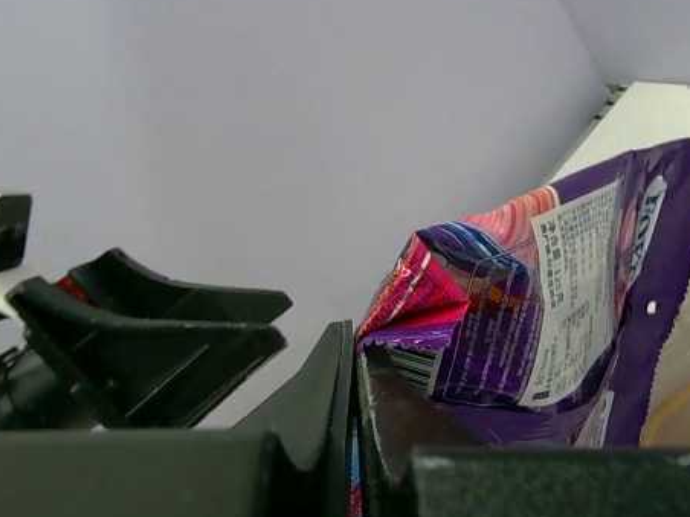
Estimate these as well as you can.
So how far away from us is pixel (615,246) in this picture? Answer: 7.6 in
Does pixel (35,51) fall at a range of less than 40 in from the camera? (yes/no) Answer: yes
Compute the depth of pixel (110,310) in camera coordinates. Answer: 13.9 in
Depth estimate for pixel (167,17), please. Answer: 24.2 in
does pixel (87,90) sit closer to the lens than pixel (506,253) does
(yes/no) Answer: no
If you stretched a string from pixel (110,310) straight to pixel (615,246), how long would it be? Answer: 11.0 in
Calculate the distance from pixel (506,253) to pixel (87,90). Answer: 22.1 in
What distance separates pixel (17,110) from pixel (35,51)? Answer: 2.3 in
